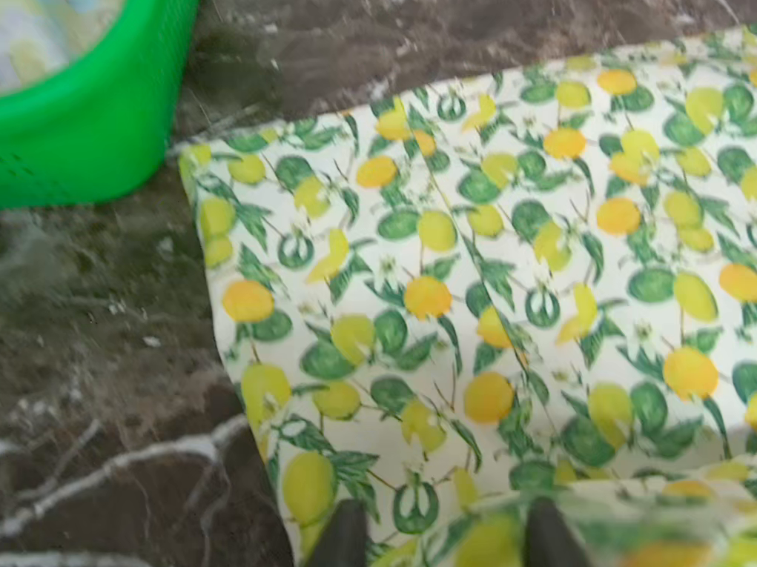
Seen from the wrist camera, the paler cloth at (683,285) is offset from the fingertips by 5 in to the right.
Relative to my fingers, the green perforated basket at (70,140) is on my left.
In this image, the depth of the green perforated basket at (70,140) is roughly 9 in.
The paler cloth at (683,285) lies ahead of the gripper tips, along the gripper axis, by 6 in.
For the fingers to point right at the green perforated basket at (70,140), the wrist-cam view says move up.
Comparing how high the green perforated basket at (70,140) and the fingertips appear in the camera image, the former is higher.
